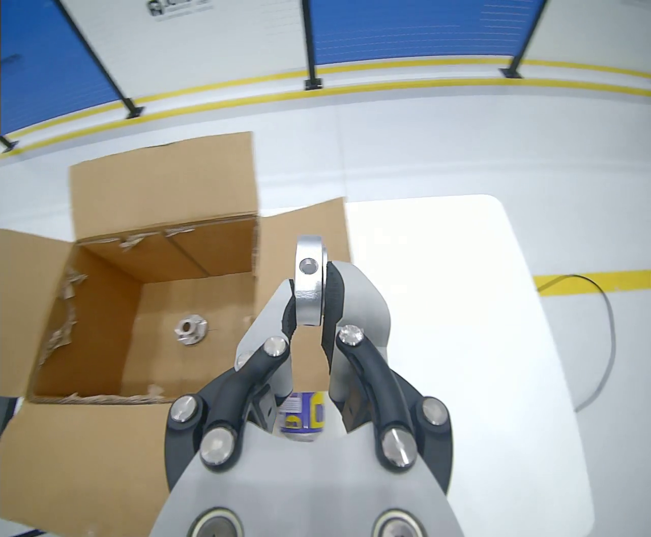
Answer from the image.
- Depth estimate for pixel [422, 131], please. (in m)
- 1.53 m
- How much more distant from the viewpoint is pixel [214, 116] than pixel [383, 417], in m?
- 1.72 m
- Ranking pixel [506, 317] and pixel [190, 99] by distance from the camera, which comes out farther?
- Pixel [190, 99]
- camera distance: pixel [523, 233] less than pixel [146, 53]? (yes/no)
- Yes
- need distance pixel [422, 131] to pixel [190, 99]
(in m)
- 1.75 m
